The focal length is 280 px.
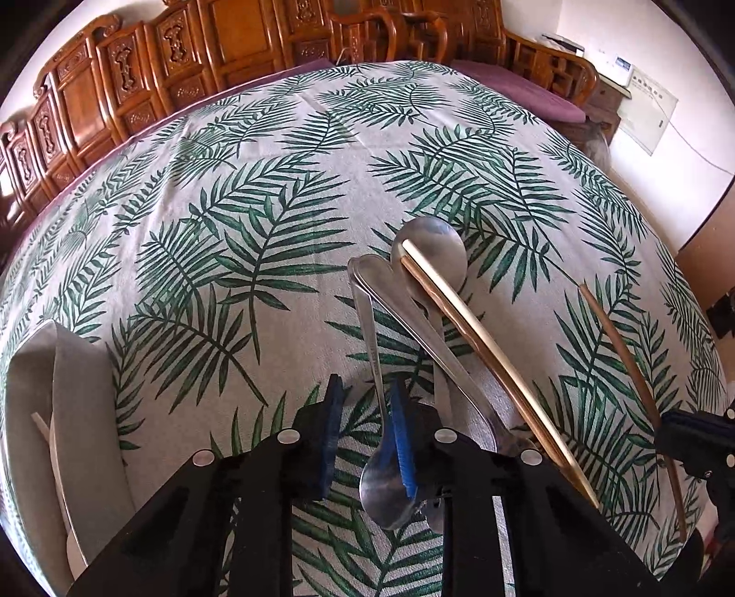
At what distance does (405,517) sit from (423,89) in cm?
46.7

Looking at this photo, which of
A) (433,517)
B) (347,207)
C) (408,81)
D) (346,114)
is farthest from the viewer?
(408,81)

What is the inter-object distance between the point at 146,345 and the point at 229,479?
0.135 m

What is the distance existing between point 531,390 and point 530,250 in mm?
98

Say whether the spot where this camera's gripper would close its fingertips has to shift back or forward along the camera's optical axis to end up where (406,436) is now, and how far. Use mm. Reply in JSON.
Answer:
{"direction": "back", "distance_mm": 47}

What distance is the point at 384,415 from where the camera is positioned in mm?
121

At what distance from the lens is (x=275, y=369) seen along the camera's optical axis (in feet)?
0.445

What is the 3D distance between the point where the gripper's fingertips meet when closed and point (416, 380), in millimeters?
24

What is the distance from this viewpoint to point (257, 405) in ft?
0.417

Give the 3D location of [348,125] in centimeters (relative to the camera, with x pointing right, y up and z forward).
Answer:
(-1.9, 19.4, 24.7)

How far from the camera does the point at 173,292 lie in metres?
0.159

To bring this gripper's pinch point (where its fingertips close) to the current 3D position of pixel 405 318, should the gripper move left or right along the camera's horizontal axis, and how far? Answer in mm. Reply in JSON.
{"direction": "right", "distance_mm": 19}

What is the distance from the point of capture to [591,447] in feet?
0.354

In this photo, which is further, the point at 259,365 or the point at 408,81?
the point at 408,81

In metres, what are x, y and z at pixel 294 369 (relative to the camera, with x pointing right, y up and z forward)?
(-0.036, -0.028, 0.136)

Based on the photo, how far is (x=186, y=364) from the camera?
0.447ft

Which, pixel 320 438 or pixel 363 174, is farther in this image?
pixel 363 174

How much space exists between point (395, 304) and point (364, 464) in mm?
81

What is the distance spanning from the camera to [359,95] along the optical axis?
11.55 inches

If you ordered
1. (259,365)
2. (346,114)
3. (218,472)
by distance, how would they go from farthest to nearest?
(346,114)
(259,365)
(218,472)

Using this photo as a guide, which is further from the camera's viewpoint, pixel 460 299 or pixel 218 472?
pixel 460 299

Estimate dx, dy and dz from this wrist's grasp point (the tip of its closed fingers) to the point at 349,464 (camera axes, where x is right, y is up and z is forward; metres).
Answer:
(-0.008, -0.034, -0.016)

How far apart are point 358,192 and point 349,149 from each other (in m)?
0.065

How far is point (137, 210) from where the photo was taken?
0.207 meters

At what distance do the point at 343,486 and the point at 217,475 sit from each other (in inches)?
2.65

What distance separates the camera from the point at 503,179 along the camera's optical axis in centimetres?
20.5

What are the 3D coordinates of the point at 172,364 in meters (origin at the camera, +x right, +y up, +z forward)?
(-0.115, -0.030, 0.136)
